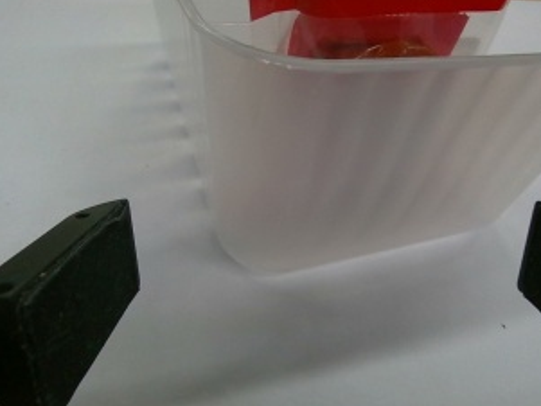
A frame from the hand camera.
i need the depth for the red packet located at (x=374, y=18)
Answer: about 12.8 cm
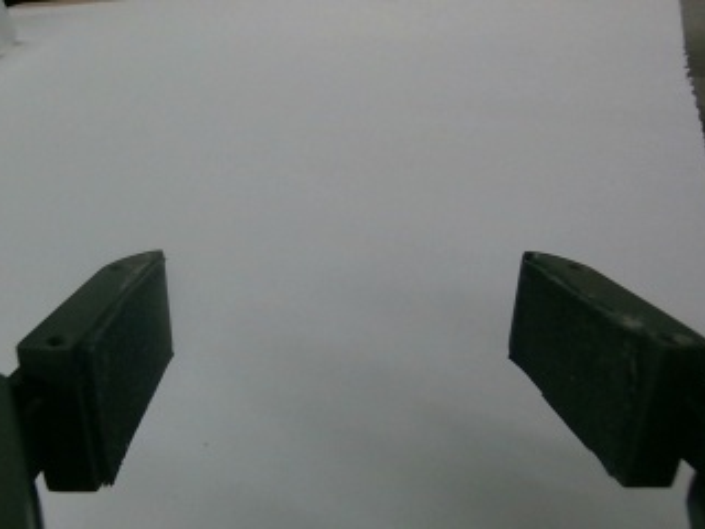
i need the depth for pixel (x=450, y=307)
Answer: about 15.0 cm
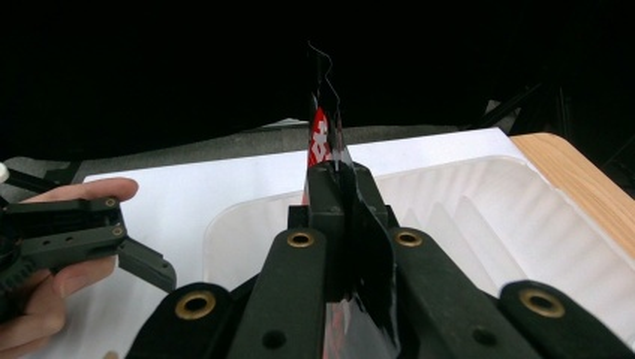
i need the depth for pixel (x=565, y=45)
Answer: about 101.5 cm
